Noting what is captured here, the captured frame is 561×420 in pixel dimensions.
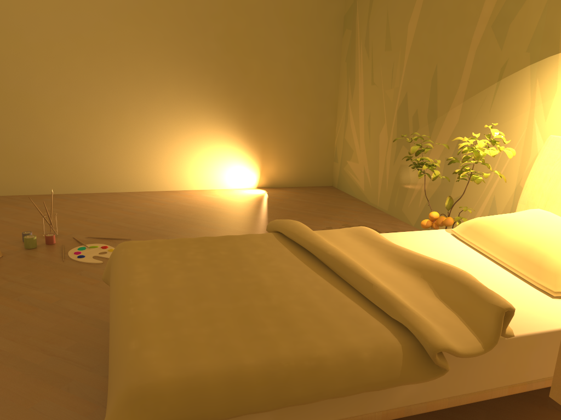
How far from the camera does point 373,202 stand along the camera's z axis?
462cm

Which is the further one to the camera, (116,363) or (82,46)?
(82,46)

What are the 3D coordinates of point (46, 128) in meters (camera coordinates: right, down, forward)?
(-2.12, -0.74, 4.41)

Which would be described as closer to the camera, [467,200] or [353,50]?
[467,200]

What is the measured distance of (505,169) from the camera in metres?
3.05

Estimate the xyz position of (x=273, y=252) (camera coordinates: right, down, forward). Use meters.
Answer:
(-0.03, 0.18, 2.01)

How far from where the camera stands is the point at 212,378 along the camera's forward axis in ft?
3.83

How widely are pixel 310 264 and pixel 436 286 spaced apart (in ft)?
1.56

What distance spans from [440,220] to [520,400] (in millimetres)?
1241

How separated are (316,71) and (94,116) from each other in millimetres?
2263

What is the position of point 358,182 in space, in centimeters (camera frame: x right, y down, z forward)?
(78, -28, 490)

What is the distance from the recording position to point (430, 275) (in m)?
1.75

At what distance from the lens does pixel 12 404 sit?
1.67 meters

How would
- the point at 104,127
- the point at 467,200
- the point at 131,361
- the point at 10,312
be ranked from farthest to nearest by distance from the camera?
the point at 104,127 → the point at 467,200 → the point at 10,312 → the point at 131,361

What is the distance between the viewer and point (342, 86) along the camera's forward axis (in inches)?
203

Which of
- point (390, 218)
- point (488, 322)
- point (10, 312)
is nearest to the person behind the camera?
point (488, 322)

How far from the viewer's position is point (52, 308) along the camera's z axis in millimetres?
2357

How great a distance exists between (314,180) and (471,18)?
8.22 ft

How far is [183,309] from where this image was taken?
58.5 inches

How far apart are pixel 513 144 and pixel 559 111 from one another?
36 centimetres

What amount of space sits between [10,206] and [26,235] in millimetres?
1032

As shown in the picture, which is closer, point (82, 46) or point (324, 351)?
point (324, 351)

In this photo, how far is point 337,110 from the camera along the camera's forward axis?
17.3 ft
